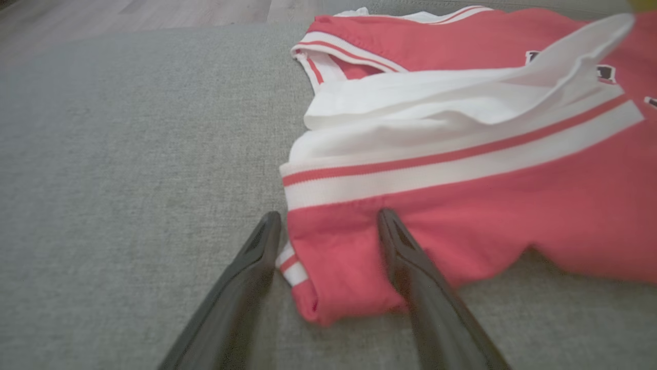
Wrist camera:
Q1. Which of these two is further from the camera: the spot at (x=319, y=238), the spot at (x=131, y=113)?
A1. The spot at (x=131, y=113).

Q2. Of the two, the spot at (x=107, y=15) and the spot at (x=88, y=237), which is closest to the camera?
A2. The spot at (x=88, y=237).

Q3. Is the gap between the camera and the spot at (x=240, y=313) smaller than 0.12 meters? Answer yes or no.
A3. Yes.

Q4. If I'm looking through this camera, how far away is the spot at (x=151, y=185) (metres)?
A4. 0.110 meters.

Q5. how far apart the spot at (x=131, y=113) and the spot at (x=107, y=15)
Use metres.
A5. 1.528 meters.

Q6. Estimate how far from the lens the spot at (x=479, y=36) is. Use metres.
A6. 0.172 meters.

